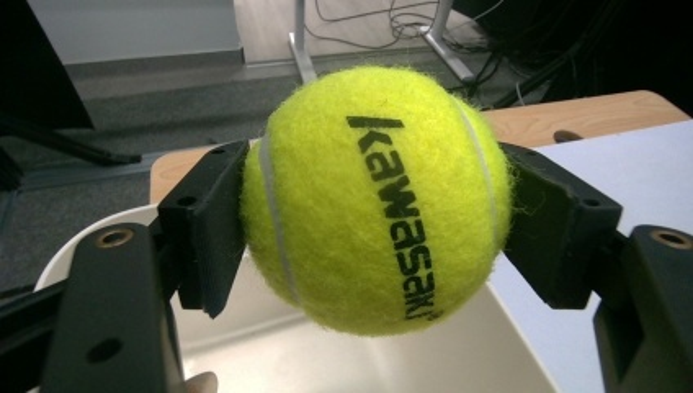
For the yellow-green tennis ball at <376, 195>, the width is 66 millimeters.
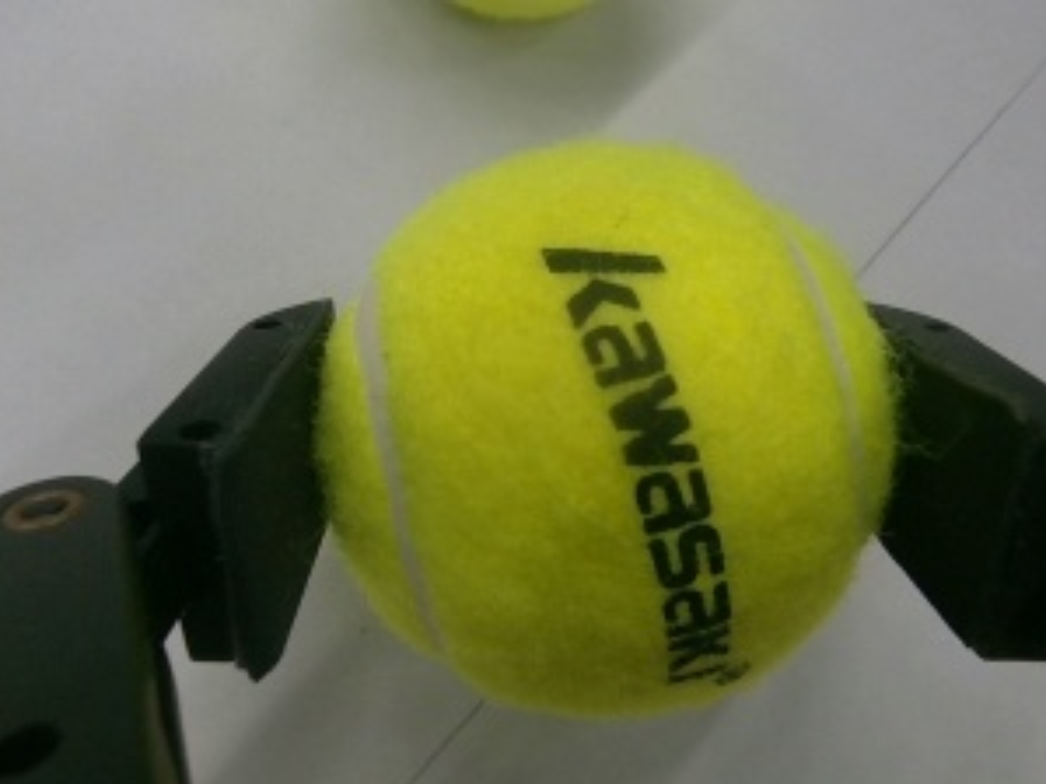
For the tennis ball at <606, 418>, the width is 64 millimeters.
